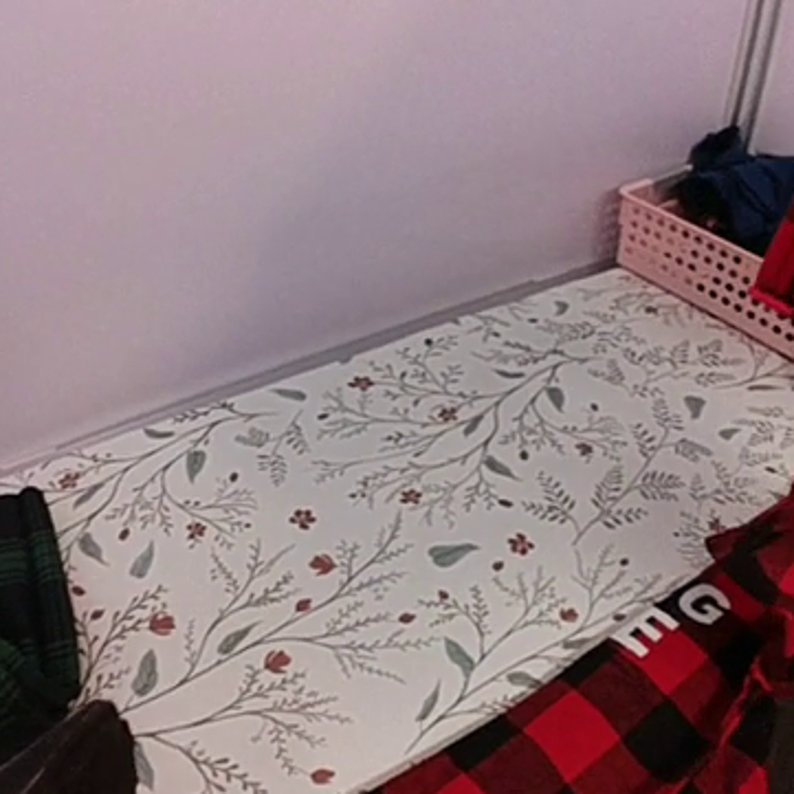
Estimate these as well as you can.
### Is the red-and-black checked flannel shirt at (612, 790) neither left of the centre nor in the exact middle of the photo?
yes

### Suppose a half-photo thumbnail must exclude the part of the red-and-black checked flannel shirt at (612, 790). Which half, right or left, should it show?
left

